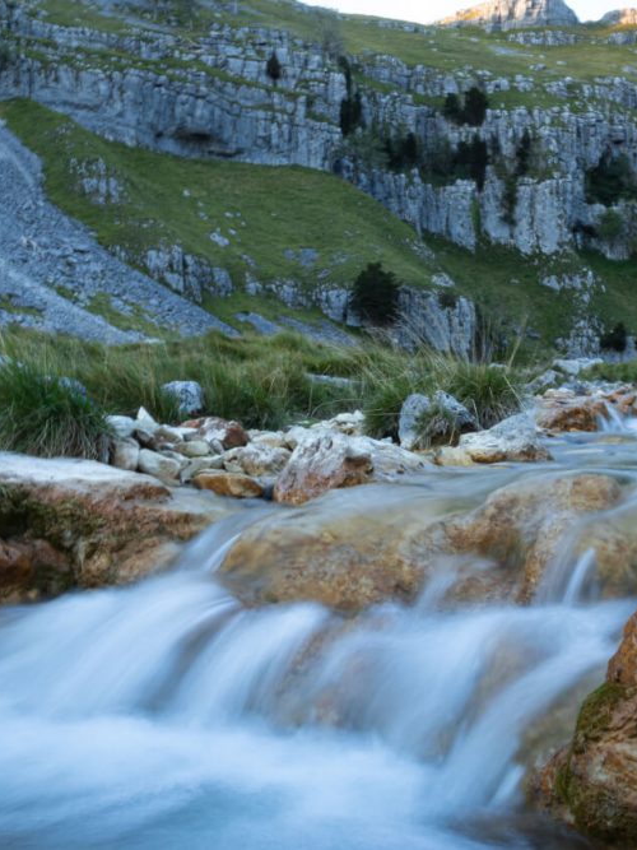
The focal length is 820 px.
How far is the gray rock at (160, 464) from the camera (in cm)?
652.3
